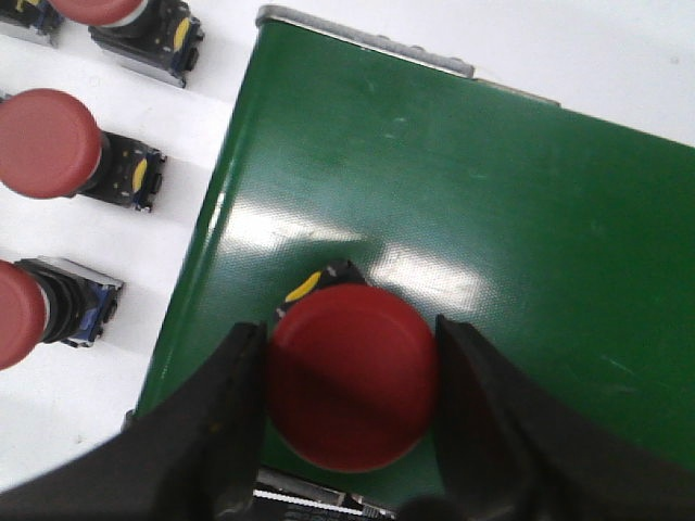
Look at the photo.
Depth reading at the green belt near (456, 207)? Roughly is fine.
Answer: 189 mm.
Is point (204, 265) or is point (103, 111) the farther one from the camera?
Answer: Point (103, 111).
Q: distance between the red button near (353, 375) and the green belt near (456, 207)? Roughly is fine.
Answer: 96 mm.
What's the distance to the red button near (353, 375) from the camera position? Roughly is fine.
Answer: 109 mm.
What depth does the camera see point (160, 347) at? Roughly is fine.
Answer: 187 mm.
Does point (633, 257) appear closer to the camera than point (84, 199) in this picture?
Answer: Yes.
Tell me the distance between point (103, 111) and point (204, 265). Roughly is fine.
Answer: 122 mm.
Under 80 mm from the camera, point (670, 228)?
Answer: No.
